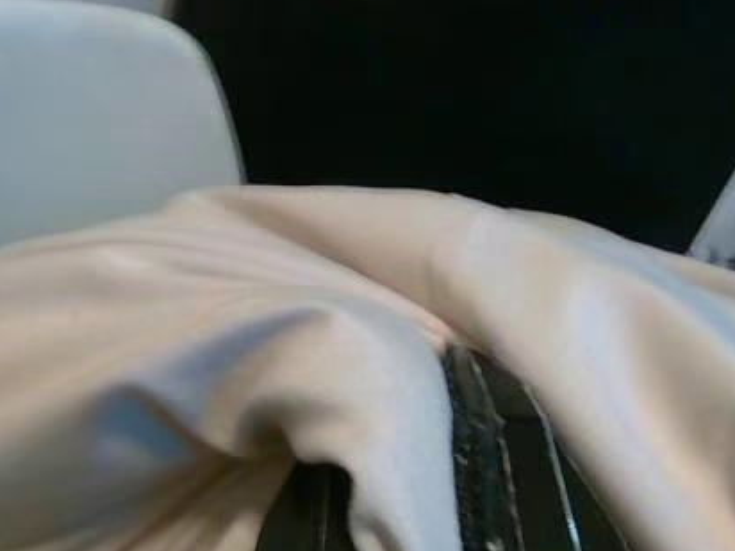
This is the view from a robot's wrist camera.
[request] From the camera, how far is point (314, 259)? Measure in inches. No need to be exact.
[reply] Estimated at 5 in.
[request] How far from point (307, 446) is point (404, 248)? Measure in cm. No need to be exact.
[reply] About 6 cm.
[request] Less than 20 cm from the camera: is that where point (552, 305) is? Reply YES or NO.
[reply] YES
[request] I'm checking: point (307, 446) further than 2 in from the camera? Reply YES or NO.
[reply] YES
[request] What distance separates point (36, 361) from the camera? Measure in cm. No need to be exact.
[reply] The camera is 11 cm from point (36, 361).
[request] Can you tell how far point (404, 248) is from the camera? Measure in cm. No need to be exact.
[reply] 13 cm or so.
